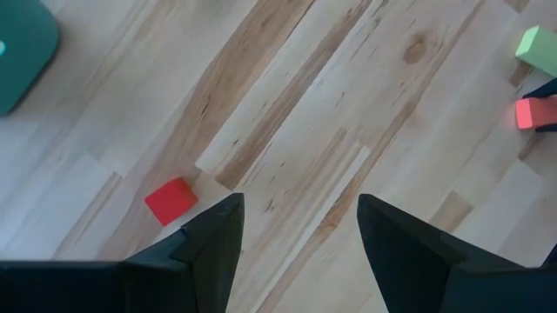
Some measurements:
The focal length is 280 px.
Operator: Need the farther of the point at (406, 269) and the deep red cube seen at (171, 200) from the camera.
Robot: the deep red cube seen at (171, 200)
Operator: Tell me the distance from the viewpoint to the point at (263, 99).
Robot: roughly 26.5 cm
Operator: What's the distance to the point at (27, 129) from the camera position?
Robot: roughly 24.5 cm
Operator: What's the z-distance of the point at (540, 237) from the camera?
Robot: roughly 29.8 cm
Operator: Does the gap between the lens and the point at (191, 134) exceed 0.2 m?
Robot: yes
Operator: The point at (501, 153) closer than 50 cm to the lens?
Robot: yes
